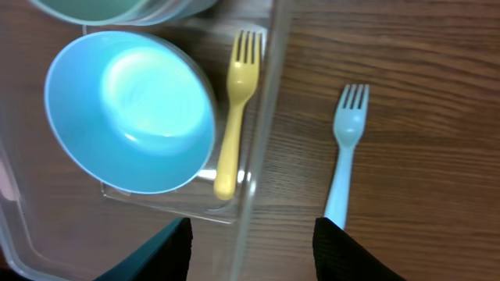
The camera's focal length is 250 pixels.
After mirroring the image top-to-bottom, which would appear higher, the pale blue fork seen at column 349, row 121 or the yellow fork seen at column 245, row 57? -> the pale blue fork
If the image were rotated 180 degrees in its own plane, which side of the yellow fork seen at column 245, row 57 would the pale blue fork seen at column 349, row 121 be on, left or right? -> left
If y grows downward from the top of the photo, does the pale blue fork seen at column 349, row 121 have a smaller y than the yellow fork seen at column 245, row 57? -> no
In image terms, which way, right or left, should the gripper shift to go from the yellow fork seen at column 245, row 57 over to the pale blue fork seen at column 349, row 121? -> right
